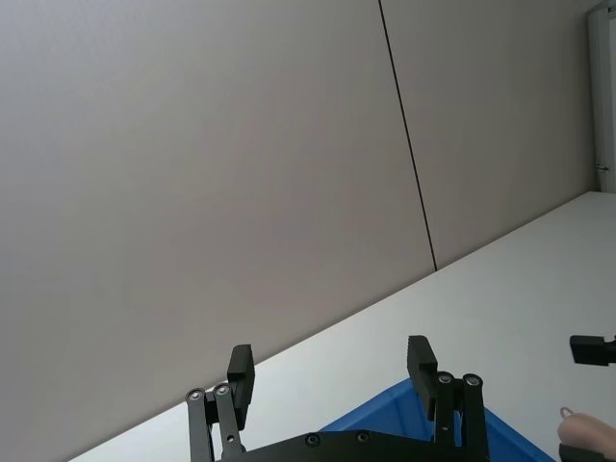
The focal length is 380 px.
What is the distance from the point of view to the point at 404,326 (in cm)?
55.8

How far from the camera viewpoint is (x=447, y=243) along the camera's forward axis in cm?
68.6

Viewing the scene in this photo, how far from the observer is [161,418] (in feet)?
1.71

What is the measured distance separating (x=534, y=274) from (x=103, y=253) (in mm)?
621

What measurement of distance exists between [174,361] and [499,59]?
0.71 metres

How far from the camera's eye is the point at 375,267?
0.64 m

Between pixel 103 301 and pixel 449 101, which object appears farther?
pixel 449 101

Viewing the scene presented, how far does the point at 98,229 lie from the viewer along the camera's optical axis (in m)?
0.46

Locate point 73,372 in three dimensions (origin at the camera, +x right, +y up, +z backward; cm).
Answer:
(-30.1, -18.8, -47.9)

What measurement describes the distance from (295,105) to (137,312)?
35.3 centimetres

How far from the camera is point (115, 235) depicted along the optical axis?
1.546ft

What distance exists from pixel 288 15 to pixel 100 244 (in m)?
0.38

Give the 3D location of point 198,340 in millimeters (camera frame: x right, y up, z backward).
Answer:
(-157, -163, -537)

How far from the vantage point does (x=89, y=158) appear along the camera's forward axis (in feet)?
1.46

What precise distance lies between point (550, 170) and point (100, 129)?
79.0 centimetres

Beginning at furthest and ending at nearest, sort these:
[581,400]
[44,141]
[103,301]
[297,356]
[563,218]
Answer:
[563,218]
[297,356]
[103,301]
[44,141]
[581,400]

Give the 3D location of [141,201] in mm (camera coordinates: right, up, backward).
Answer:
(-211, 30, -477)

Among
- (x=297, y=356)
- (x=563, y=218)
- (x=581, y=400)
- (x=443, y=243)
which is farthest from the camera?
(x=563, y=218)

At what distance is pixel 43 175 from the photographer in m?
0.43

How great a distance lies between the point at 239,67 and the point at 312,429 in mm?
454

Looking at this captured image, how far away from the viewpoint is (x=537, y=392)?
392mm

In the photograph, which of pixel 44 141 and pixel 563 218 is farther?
pixel 563 218

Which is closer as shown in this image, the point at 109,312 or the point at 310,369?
the point at 109,312
